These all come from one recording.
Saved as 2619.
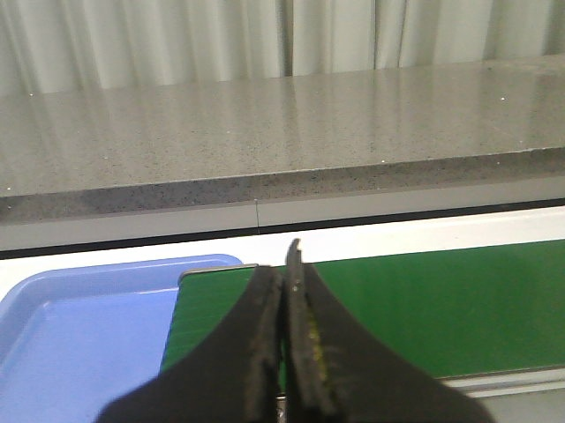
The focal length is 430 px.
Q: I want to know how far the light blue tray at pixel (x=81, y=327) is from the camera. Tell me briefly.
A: About 47.0cm from the camera.
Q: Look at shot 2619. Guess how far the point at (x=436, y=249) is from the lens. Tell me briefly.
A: Maybe 56.2cm.
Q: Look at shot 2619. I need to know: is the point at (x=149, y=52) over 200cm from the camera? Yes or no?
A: no
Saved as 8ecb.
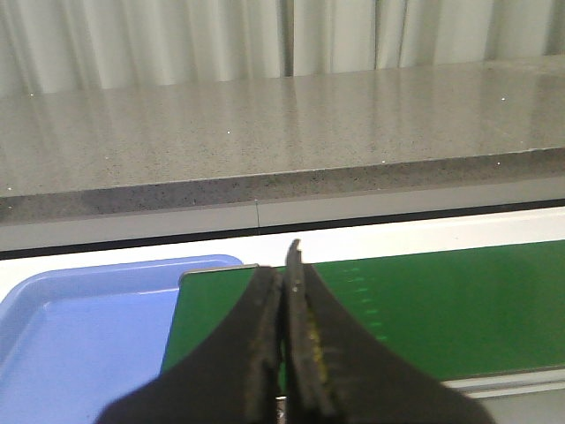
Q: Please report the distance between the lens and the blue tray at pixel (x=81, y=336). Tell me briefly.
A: Estimated at 45.9cm.
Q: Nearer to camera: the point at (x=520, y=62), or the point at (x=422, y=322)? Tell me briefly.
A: The point at (x=422, y=322) is closer to the camera.
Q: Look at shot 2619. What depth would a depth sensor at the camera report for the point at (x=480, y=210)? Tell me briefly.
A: The depth is 63.6cm.
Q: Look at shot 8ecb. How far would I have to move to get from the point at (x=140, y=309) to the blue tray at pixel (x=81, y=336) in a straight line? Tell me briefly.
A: 6.4cm or so.
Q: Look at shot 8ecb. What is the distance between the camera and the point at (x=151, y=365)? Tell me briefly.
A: Roughly 41.6cm.
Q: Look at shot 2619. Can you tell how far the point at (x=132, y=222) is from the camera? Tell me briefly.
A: Estimated at 59.4cm.
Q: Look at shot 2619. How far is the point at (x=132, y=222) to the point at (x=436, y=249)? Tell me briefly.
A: I'd say 40.8cm.
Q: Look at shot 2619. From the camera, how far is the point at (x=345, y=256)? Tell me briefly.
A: It's about 56.0cm away.
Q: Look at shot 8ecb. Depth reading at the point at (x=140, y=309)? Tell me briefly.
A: Its depth is about 49.0cm.
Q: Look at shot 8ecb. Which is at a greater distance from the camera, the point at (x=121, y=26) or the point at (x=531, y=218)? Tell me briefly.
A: The point at (x=121, y=26) is deeper.
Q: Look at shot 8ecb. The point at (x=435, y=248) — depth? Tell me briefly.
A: It's 56.6cm away.
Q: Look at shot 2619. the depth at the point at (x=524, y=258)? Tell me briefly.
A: The camera is 41.9cm from the point at (x=524, y=258).
